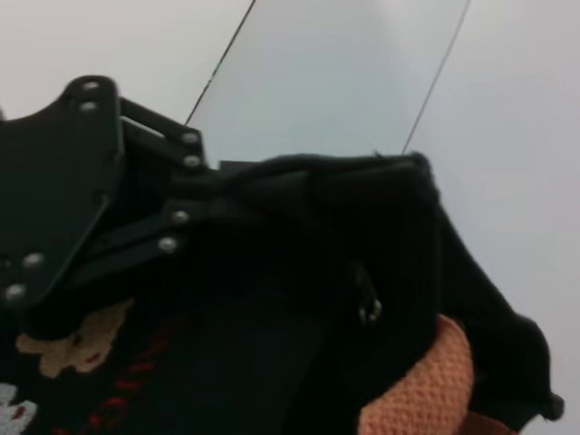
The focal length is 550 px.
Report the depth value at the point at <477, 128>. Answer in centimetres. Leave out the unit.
60.1
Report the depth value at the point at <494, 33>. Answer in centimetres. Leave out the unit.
63.8
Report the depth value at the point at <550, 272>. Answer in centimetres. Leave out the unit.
50.8
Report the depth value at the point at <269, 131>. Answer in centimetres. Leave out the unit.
75.6
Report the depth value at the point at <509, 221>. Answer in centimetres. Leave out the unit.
54.4
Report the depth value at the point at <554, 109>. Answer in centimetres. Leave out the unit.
56.7
